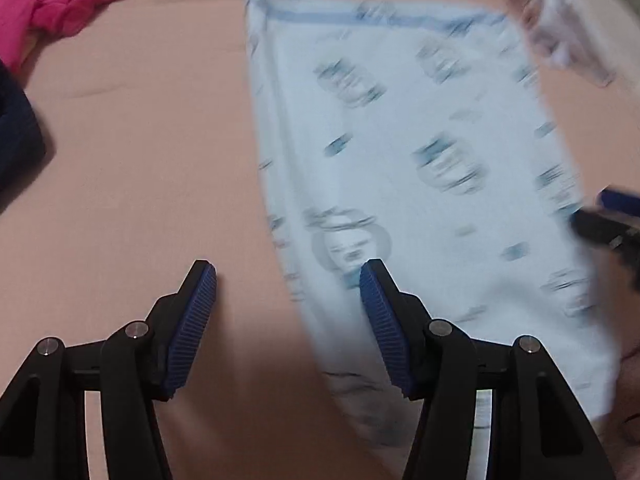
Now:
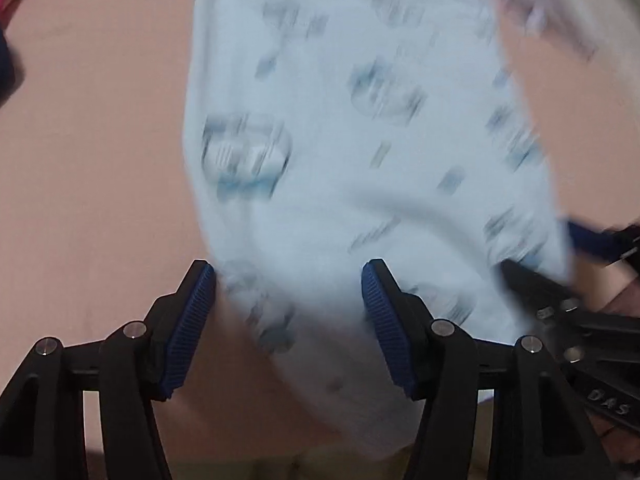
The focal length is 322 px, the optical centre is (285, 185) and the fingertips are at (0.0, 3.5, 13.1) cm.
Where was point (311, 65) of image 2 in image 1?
[373, 131]
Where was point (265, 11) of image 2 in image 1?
[316, 68]
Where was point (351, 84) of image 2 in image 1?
[413, 152]
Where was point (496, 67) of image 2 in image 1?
[540, 119]
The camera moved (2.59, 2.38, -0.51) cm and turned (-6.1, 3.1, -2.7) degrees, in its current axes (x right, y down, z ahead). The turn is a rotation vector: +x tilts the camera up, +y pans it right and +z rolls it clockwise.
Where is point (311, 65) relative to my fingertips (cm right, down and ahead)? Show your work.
Same point in image 1: (373, 131)
Lens distortion: small
With the camera's turn undone = (373, 131) rotated by (6.1, -3.1, 2.7) degrees = (360, 100)
Shift in x = 360 - 311 = 49 px
Pixels from centre = 360 - 285 = 75 px
Depth = (focal length * move right - pixels from centre * move ahead) / shift = (322 * 2.59 - 75 * (-0.51)) / 49 = (833.98 - (-38.25)) / 49 = 872.23 / 49 = 17.8 cm
Right of the camera ≈ 1.5 cm
Down from the camera ≈ -7.0 cm
From the fingertips = (right, down, depth) - fingertips = (1.5, -7.0, 17.8) - (0.0, 3.5, 13.1) = (1.5, -10.5, 4.7) cm
Would the fingertips close on that exact spot? no
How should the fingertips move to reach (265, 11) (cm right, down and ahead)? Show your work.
Same point in image 1: (316, 68)
Lens distortion: too large to triangulate
Estimated depth ≈ 19.0 cm
Right of the camera ≈ -1.3 cm
Down from the camera ≈ -11.5 cm
From the fingertips = (right, down, depth) - fingertips = (-1.3, -11.5, 19.0) - (0.0, 3.5, 13.1) = (-1.3, -15.0, 5.9) cm
Would the fingertips close on that exact spot? no
